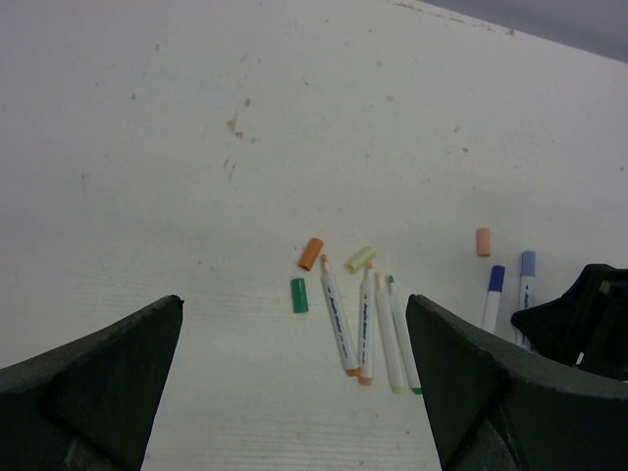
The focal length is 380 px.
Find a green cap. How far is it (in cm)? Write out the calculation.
Position in the image: (297, 284)
Edges: (296, 278), (301, 312)
Size in the image = √((301 − 296)² + (312 − 278)²) = 34 px
True size ≈ 3.1 cm
Distance = focal length × true size ÷ size in the image = 380 × 3.1 ÷ 34 = 34.6 cm
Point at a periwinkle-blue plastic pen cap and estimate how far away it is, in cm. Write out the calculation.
Position in the image: (528, 257)
Edges: (528, 250), (528, 276)
Size in the image = 276 − 250 = 26 px
True size ≈ 2.9 cm
Distance = focal length × true size ÷ size in the image = 380 × 2.9 ÷ 26 = 42.4 cm
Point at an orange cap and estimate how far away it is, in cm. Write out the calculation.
Position in the image: (310, 254)
Edges: (303, 268), (318, 238)
Size in the image = √((318 − 303)² + (268 − 238)²) = 34 px
True size ≈ 3.2 cm
Distance = focal length × true size ÷ size in the image = 380 × 3.2 ÷ 34 = 35.8 cm
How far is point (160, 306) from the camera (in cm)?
12.8
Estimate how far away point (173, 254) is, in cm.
33.1
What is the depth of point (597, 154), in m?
0.51
